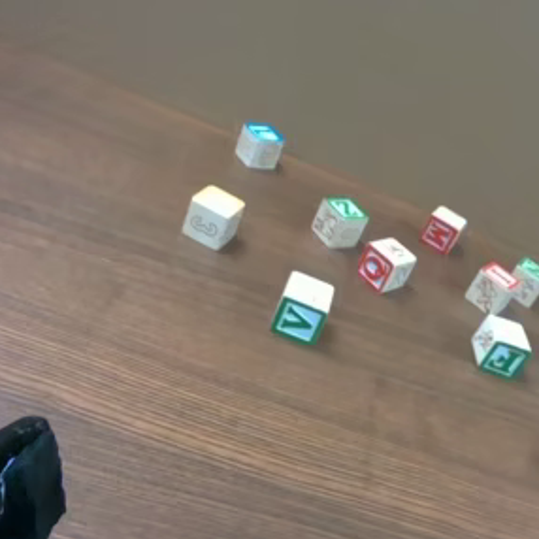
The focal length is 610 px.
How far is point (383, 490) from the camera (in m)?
0.318
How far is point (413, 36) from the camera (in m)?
0.567
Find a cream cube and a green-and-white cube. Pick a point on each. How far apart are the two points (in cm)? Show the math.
Cream cube: pixel (213, 215), depth ≈ 42.4 cm
Green-and-white cube: pixel (498, 342), depth ≈ 43.4 cm
Offset in the image plane ≈ 21.8 cm
Depth offset = 43.4 − 42.4 = 1.0 cm
Distance = √(offset in the image plane² + depth offset²) = √(21.8² + 1.0²) = 21.8 cm
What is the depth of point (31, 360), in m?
0.297
